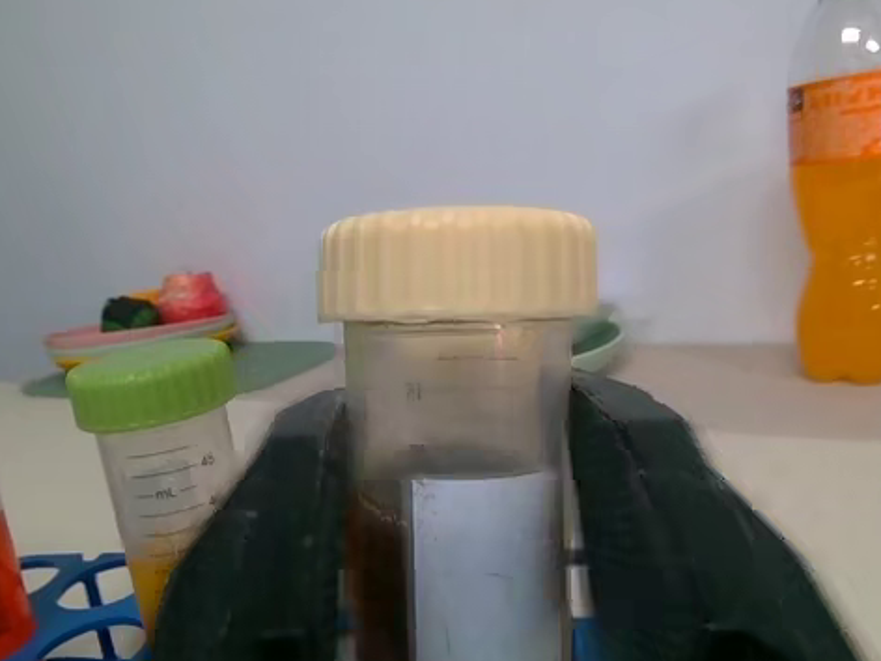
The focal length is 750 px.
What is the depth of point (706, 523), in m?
0.066
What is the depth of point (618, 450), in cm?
7.7
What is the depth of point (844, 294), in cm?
43.3
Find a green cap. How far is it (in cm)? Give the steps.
Pixel: (146, 387)
Endpoints: (72, 401), (231, 370)
Size in the image = √((231 − 72)² + (401 − 370)²) = 162 px
True size ≈ 3.2 cm
Depth = focal length × true size / size in the image = 750 × 3.2 / 162 = 14.8 cm
